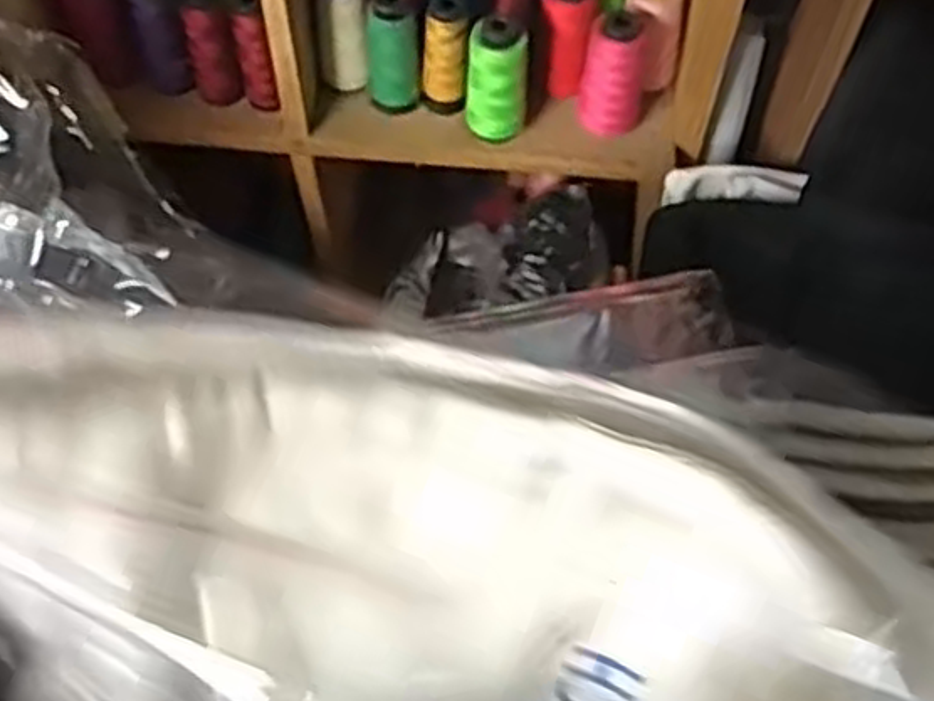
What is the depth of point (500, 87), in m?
0.896
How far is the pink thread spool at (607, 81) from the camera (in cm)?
92.5
